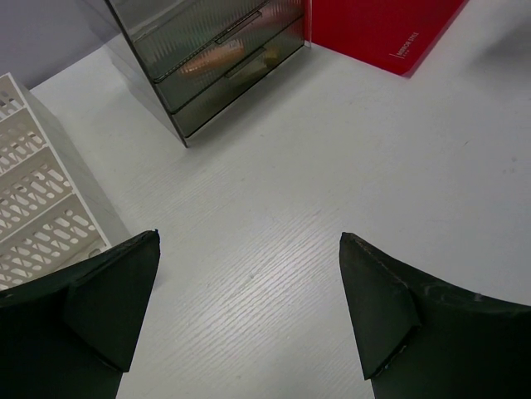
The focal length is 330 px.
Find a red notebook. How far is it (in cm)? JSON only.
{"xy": [390, 35], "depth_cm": 47.9}
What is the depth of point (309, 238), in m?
0.36
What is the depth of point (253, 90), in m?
0.47
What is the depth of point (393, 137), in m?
0.41
